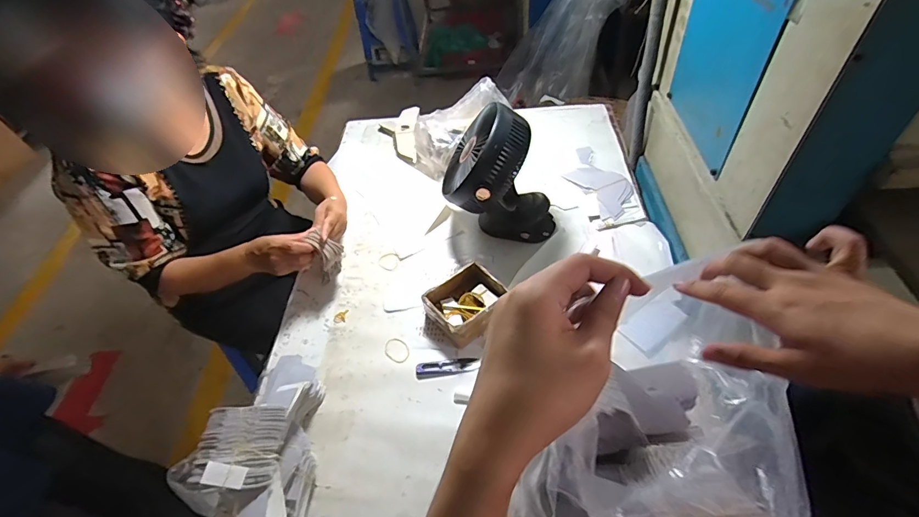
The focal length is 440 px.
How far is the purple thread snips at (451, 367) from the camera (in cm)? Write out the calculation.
Edge pixels: (415, 371), (479, 363)
Real size: about 10.7 cm
Size in pixels = sqrt((479 - 415)^2 + (371 - 363)^2) = 64 px
Depth = focal length * real size / size in pixels = 440 * 10.7 / 64 = 73.6 cm
